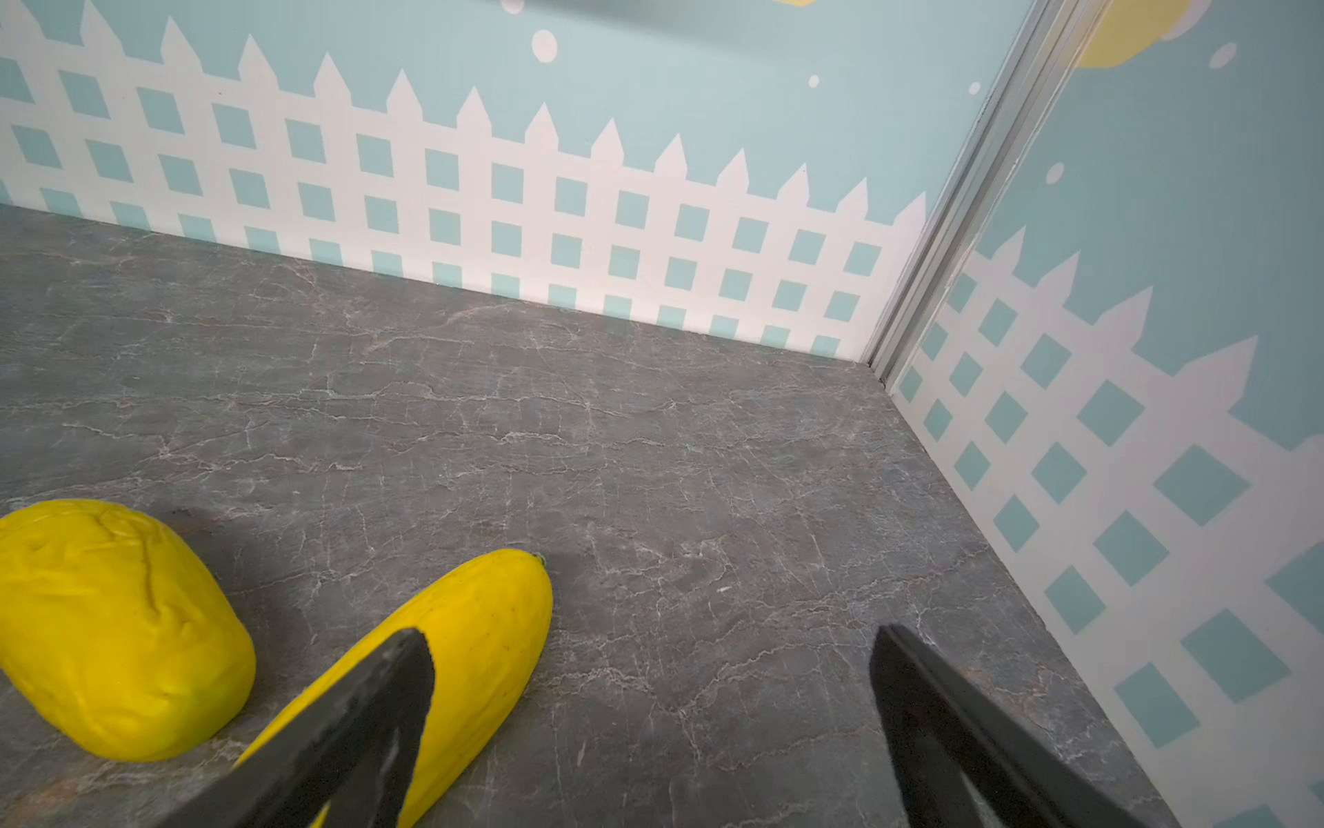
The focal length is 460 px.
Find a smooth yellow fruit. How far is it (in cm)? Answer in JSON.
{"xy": [126, 645], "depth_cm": 14.0}
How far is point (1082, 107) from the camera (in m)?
0.347
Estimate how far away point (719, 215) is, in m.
0.458
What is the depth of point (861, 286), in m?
0.496
